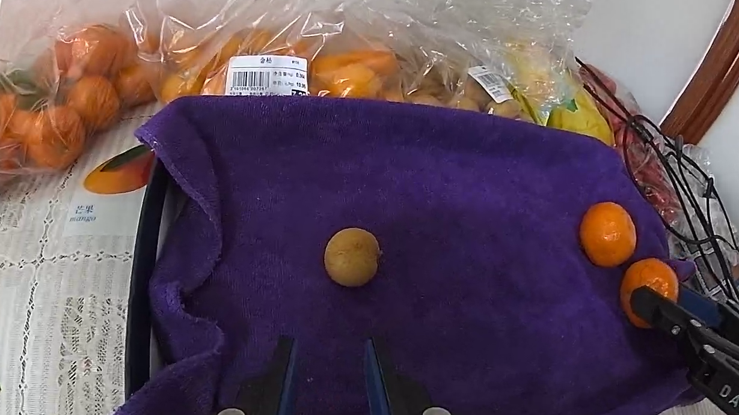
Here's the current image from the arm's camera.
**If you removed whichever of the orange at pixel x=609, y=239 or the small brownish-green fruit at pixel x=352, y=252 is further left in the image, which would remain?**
the orange

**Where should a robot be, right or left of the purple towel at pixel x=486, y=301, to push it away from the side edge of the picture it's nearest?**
right

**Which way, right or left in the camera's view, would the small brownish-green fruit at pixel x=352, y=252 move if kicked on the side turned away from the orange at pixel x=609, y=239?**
right

